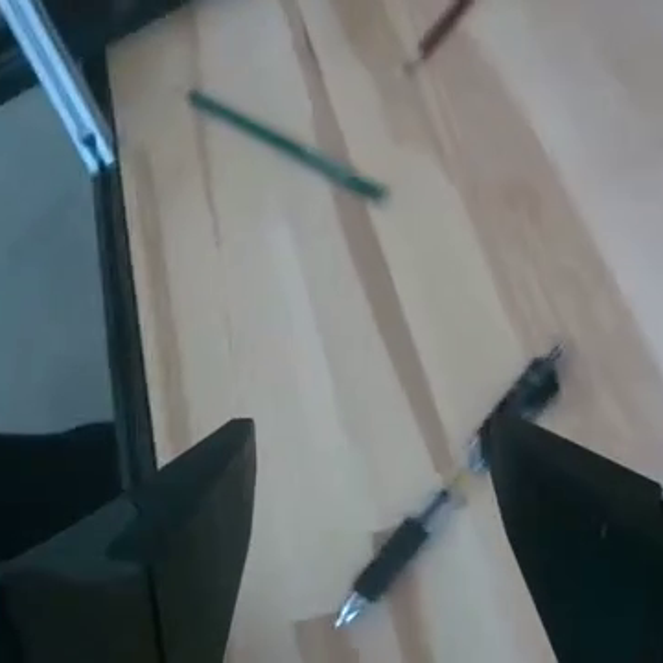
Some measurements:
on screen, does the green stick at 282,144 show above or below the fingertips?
Above.
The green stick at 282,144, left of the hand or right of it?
Left!
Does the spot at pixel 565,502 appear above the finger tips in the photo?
No.
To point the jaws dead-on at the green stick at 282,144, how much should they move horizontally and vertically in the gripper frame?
Left by 3.1 cm / up by 3.7 cm.
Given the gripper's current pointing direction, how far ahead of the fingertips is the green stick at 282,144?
26.9 cm.
